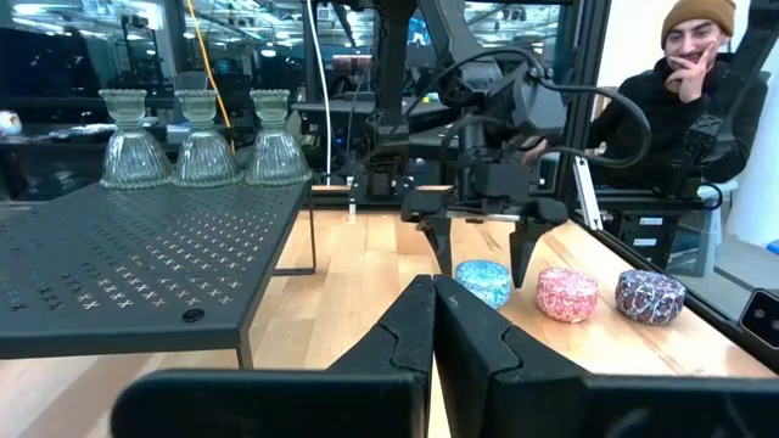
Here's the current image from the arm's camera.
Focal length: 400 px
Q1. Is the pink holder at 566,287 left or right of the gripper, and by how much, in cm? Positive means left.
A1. -17.3

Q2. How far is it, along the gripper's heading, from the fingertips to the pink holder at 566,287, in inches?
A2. 10.7

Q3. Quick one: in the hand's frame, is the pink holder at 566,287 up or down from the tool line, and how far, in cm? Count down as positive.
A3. 15.1

